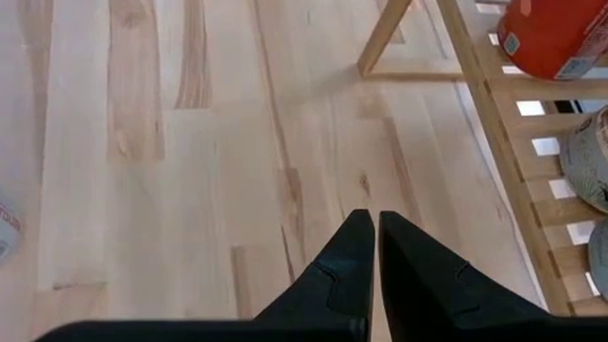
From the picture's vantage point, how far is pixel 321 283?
6.9 cm

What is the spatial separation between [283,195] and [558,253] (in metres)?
0.221

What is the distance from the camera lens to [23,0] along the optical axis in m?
0.395

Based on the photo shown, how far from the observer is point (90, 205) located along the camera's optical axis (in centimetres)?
33.8

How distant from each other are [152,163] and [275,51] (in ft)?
0.545

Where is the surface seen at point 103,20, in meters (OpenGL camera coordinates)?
(-0.183, 0.139, -0.405)

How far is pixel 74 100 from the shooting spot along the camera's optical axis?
1.210 feet

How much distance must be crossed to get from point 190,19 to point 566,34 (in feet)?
1.106

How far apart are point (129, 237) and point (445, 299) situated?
1.031 ft

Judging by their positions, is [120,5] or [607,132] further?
[120,5]

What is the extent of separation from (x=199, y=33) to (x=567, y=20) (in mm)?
324

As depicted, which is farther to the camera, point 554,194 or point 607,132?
point 554,194

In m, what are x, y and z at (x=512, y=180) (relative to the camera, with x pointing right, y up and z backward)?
(0.120, -0.006, -0.237)

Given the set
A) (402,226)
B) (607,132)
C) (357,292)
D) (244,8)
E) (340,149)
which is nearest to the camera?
(357,292)

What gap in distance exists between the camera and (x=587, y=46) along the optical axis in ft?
0.735

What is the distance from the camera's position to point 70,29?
0.394m

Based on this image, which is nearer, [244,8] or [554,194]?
[554,194]

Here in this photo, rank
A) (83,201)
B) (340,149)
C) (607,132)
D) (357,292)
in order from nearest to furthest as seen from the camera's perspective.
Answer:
(357,292)
(607,132)
(83,201)
(340,149)

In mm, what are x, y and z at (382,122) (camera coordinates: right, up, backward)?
(80, 49, -429)

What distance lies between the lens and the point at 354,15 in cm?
48.0

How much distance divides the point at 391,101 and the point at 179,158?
218 mm

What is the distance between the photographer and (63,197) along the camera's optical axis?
1.106 feet

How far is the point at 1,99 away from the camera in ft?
1.169
